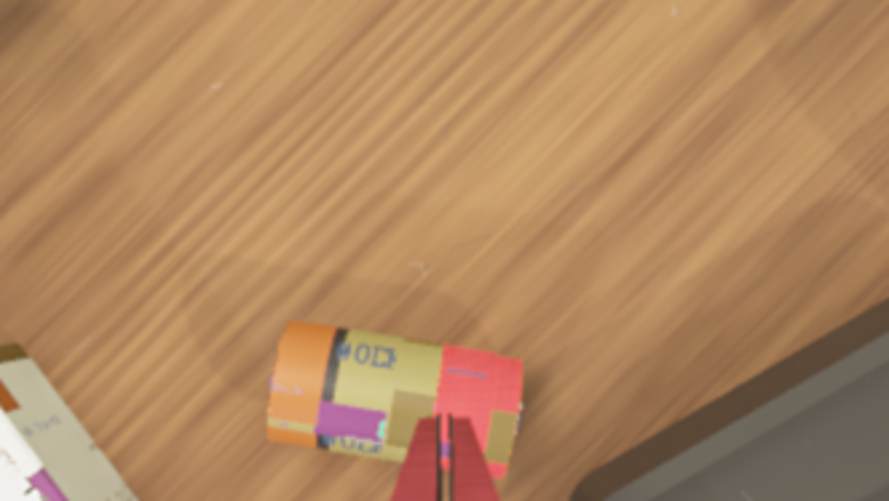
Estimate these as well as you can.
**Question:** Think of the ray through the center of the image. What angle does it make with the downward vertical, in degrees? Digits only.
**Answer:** 2

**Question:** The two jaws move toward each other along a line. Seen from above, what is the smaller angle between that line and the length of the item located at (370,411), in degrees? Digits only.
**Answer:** 10

